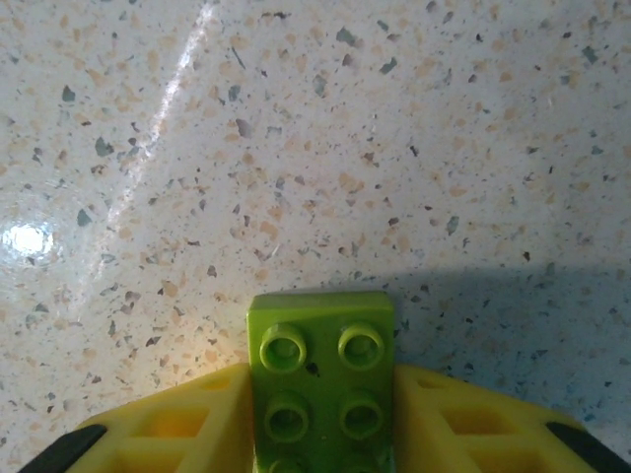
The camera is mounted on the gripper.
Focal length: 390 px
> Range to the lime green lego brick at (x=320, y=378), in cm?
Looks like 8.4 centimeters.
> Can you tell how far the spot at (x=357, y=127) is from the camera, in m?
It's 0.085 meters away.
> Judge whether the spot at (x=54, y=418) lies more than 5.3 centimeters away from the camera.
Yes.
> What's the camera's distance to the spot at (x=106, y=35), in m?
Roughly 0.080 meters.
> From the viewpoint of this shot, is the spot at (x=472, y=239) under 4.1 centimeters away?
No.
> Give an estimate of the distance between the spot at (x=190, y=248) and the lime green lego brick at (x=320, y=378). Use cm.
Looks like 4.1 centimeters.
